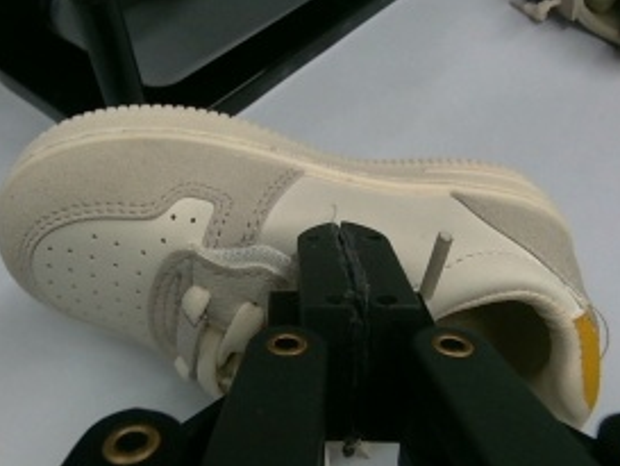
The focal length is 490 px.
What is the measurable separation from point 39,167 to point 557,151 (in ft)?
0.725

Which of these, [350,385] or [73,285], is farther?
[73,285]

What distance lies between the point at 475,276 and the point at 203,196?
63mm

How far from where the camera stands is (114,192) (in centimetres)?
11.0

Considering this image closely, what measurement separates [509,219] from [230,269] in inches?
2.71

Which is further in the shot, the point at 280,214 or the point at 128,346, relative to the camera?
the point at 128,346

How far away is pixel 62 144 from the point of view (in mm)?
107

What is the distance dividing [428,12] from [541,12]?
66 millimetres

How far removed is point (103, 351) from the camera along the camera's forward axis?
6.79 inches

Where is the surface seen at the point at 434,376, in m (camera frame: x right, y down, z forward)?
(0.016, 0.019, 0.066)

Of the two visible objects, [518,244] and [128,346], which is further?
[128,346]

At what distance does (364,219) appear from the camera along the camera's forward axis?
0.385 ft

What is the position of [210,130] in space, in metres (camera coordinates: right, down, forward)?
(-0.024, -0.024, 0.116)

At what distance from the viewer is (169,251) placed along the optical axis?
0.368 ft

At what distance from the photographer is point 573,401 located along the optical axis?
0.123 meters

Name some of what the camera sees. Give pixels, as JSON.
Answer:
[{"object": "thin white lace", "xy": [437, 262]}]

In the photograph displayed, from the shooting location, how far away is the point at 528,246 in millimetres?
123

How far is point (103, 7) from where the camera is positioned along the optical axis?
165 millimetres
